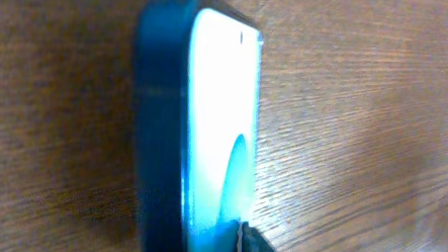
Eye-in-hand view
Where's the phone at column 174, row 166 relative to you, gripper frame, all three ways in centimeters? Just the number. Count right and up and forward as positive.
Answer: [-0.6, +4.1, -2.2]
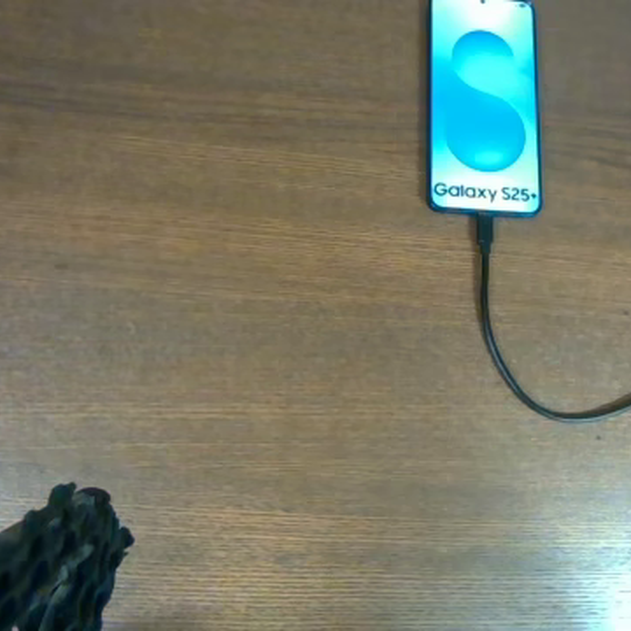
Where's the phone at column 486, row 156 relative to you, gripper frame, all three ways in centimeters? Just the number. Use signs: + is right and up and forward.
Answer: [+6.2, +0.2, +30.9]
